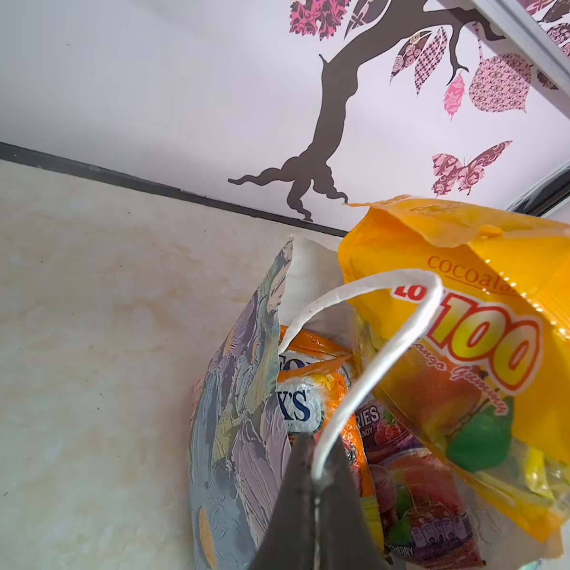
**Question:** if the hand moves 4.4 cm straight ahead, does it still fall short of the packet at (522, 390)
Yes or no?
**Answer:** No.

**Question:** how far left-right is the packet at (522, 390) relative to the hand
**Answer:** Right: 7.5 cm.

